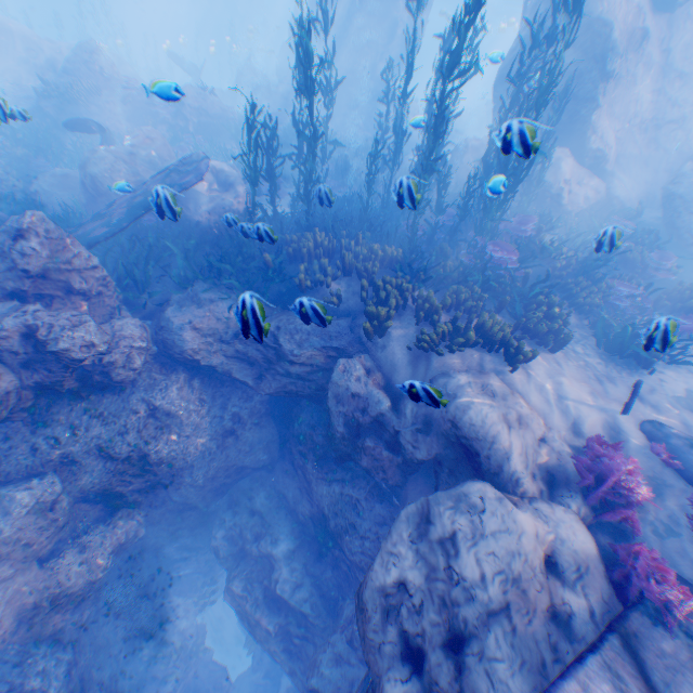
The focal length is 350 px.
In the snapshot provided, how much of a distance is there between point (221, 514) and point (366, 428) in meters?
6.24

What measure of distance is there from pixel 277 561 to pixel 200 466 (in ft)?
11.4

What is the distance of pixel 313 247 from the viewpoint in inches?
392

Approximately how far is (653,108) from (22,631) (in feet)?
88.8

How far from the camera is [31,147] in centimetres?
1672

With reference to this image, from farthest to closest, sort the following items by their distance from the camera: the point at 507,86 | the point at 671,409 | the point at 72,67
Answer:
the point at 72,67
the point at 507,86
the point at 671,409

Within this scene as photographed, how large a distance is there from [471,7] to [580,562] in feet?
34.0

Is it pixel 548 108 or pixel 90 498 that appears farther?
pixel 548 108

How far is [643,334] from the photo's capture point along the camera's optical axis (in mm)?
4887

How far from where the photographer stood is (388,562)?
534 cm

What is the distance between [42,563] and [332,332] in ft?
24.7

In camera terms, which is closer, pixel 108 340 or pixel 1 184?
pixel 108 340

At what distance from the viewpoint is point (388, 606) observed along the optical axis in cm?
508

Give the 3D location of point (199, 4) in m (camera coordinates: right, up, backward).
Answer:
(-20.46, 47.63, -48.31)

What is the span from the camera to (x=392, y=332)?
26.5 ft

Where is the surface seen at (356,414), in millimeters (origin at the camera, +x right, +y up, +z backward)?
(226, -1485, -7605)

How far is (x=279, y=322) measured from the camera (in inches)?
336

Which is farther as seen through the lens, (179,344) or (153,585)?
(153,585)

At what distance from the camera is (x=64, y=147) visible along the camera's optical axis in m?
17.7

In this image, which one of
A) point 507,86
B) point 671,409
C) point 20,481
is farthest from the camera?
point 507,86

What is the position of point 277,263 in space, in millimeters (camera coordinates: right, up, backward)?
(-2026, 2441, -10211)

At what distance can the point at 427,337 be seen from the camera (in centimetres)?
739

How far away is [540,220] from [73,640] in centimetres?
1778
